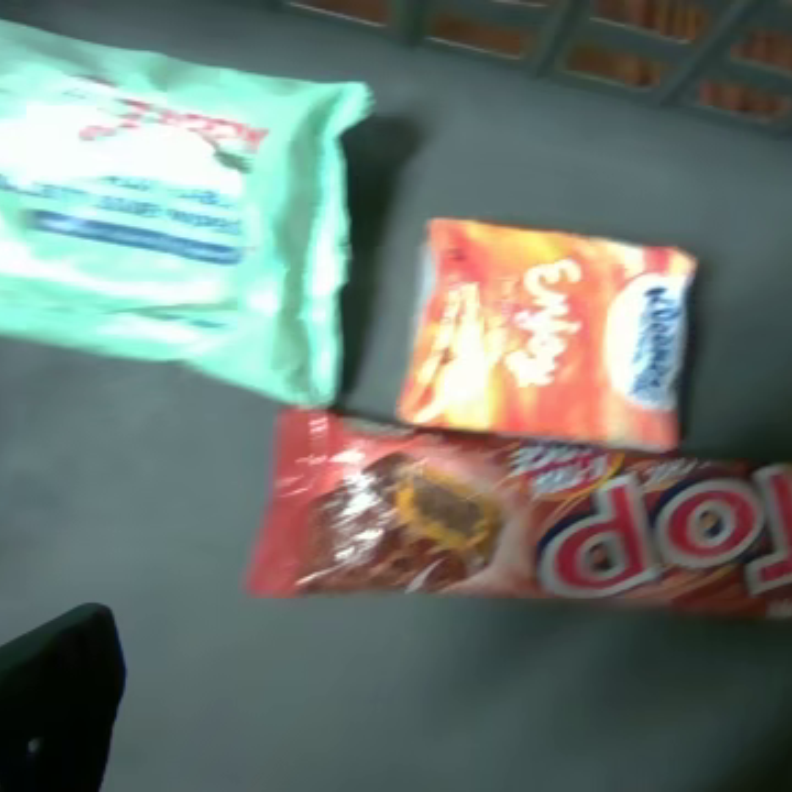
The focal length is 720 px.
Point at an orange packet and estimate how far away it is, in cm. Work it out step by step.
Location: (553, 320)
Endpoints: (421, 320), (683, 348)
Apparent span = √((683 − 421)² + (348 − 320)²) = 263 px
Actual span ≈ 6.9 cm
Depth = focal length × actual span / apparent span = 720 × 6.9 / 263 = 18.9 cm
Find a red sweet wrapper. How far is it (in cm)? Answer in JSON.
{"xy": [412, 509], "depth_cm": 19.1}
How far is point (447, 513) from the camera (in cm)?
19.1
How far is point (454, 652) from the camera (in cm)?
20.4
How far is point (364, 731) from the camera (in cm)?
20.2
